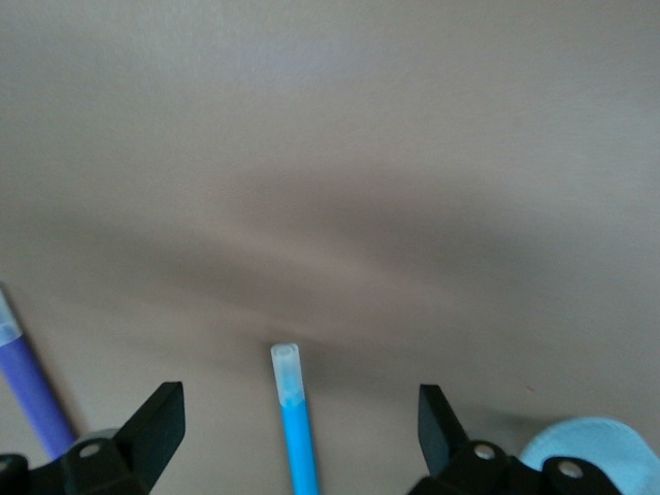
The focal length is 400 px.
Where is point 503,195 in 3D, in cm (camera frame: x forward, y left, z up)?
(20.1, -8.7, 2.7)

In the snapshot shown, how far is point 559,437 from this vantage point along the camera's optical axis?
0.245m

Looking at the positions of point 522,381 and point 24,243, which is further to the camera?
point 522,381

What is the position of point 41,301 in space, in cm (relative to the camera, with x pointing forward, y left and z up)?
(22.5, 16.5, -3.0)

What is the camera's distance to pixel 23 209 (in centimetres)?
20.7

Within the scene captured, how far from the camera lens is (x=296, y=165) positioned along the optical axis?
19.8 centimetres

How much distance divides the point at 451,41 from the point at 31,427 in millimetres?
332

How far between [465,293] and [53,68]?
0.767ft

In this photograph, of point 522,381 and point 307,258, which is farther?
point 522,381

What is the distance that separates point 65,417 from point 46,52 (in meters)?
0.211

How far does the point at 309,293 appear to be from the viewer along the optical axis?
8.68 inches

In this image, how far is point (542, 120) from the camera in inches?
7.45

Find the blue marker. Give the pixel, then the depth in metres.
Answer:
(294, 423), 0.241 metres

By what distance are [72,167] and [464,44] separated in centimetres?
19.9

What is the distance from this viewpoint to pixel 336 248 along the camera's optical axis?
0.212 metres

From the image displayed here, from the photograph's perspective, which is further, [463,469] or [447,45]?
[447,45]

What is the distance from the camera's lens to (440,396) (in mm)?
135

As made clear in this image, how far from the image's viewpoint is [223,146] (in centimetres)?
19.6
